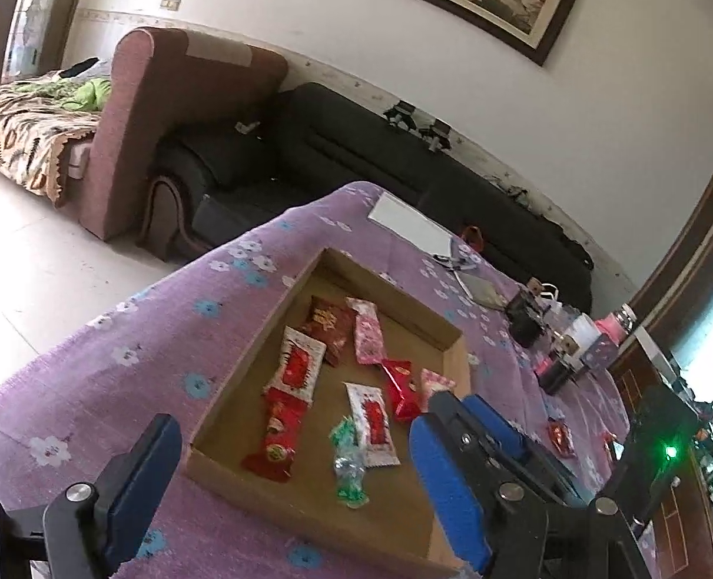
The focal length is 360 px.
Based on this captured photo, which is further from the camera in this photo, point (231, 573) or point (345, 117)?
point (345, 117)

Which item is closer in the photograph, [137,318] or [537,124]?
[137,318]

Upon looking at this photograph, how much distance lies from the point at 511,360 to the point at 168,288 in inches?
19.71

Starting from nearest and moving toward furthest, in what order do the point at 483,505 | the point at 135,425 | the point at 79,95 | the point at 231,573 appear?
1. the point at 483,505
2. the point at 231,573
3. the point at 135,425
4. the point at 79,95

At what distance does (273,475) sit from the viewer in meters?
0.21

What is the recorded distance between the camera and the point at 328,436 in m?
0.26

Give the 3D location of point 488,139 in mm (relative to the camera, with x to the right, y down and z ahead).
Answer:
(693, -764, 1660)

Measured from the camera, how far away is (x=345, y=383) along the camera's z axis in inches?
11.88

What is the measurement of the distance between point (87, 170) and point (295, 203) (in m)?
0.89

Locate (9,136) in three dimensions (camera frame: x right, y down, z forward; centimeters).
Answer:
(-163.3, -83.5, 103.9)

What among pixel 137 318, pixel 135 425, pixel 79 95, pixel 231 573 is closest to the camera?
pixel 231 573

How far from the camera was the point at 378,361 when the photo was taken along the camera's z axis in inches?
13.79

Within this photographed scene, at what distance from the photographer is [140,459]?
0.07 metres

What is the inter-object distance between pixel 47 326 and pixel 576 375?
4.777 feet

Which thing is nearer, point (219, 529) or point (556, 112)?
point (219, 529)

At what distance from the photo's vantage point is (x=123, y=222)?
1273 millimetres

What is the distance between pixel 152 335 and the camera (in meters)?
0.24

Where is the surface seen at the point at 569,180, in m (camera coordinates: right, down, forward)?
(1.143, -0.585, 1.629)

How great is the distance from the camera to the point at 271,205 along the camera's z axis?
1366 millimetres

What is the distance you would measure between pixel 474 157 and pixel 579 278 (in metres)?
0.81

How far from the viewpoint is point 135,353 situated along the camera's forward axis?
220 millimetres

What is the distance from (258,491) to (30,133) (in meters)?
1.82

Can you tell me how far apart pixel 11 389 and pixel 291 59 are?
2044mm
